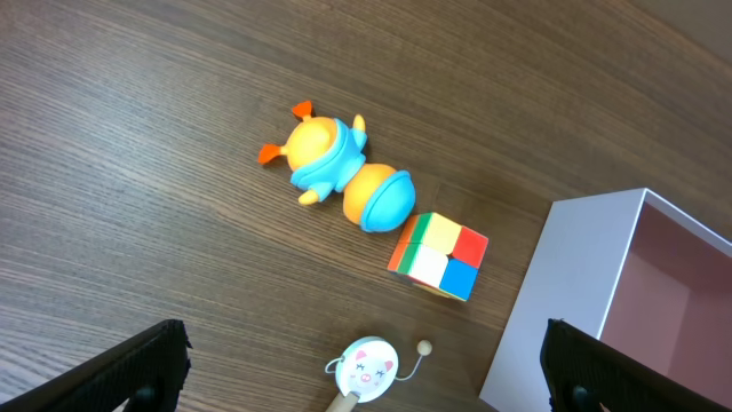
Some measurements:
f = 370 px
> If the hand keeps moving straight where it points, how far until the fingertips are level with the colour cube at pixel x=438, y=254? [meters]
0.152
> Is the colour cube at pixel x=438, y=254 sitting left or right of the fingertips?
right
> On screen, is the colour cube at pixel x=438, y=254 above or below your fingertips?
Above.
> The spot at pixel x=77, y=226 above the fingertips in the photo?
Yes.
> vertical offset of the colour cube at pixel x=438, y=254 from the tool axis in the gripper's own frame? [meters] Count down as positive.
0.075
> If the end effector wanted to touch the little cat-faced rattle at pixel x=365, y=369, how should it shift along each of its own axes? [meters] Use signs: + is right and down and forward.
(-0.001, 0.156, 0.122)
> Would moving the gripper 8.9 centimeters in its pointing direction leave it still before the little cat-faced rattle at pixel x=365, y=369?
Yes.
